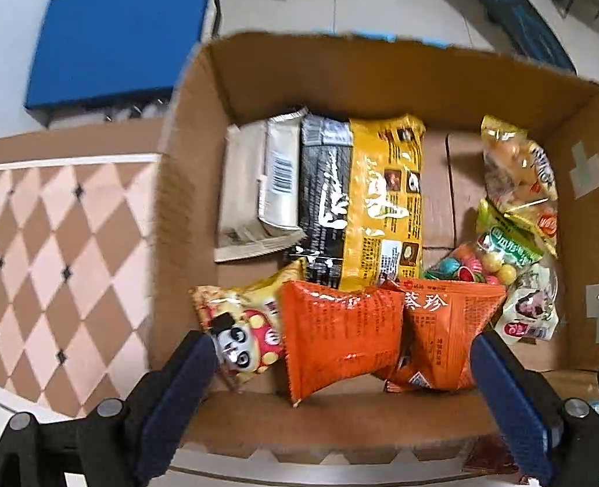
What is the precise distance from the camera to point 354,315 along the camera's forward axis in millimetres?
225

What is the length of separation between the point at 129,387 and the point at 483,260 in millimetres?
322

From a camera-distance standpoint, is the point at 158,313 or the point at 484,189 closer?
the point at 158,313

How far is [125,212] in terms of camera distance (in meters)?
0.313

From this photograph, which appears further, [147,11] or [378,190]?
[147,11]

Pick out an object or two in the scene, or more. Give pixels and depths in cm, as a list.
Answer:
- blue box [117, 42]: 61.3 cm
- checkered mat [53, 258]: 30.6 cm
- yellow-black pack [385, 200]: 25.7 cm
- panda-print packet [239, 333]: 23.5 cm
- white pack [262, 187]: 25.0 cm

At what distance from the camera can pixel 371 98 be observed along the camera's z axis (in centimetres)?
27.5

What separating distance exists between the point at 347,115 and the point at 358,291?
0.160 m

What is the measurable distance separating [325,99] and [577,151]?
239 mm

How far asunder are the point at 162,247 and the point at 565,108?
0.347 m

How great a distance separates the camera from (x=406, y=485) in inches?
9.79

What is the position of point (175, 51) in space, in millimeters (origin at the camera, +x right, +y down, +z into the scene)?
(-267, -391, 632)

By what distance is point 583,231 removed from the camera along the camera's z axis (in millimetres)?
245

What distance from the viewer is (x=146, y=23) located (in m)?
0.619

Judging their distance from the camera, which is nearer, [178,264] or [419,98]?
[178,264]

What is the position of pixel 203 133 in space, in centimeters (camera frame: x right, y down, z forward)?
(-7.2, -8.0, 24.8)

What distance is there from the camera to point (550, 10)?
50.21 inches

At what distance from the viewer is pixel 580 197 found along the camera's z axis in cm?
24.9
